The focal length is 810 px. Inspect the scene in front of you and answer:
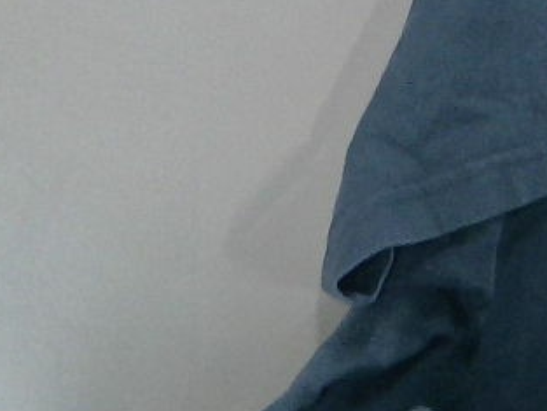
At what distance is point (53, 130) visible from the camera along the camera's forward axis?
28.9cm

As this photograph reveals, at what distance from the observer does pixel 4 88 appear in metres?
0.288

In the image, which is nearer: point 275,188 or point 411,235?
point 411,235

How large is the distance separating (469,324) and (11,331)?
158 mm

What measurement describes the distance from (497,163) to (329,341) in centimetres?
9.1

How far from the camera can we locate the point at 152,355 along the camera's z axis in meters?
0.280

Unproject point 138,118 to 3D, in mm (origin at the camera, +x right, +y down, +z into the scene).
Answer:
(-48, -31, 298)

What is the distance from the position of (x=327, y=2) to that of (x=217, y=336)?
0.460 ft

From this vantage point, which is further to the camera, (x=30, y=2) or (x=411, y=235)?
(x=30, y=2)

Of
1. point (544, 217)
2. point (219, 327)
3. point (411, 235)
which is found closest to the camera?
point (411, 235)

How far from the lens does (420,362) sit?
27.8 centimetres

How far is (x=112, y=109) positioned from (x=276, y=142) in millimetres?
60

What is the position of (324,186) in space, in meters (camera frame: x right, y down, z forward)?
(0.019, -0.007, 0.310)

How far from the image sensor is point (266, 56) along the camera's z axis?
0.317 m

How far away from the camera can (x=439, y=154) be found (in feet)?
0.918

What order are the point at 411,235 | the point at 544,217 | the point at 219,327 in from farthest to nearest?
the point at 544,217, the point at 219,327, the point at 411,235

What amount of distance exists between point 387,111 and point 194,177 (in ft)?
0.240

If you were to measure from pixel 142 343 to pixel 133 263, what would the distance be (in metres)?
0.028

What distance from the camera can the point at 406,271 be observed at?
0.907ft

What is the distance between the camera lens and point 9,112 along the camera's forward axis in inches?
11.30

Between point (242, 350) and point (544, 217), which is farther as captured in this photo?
point (544, 217)

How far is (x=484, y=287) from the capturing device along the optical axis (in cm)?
28.8

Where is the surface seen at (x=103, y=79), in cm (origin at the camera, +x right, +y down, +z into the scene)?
(-6.0, -4.4, 29.8)
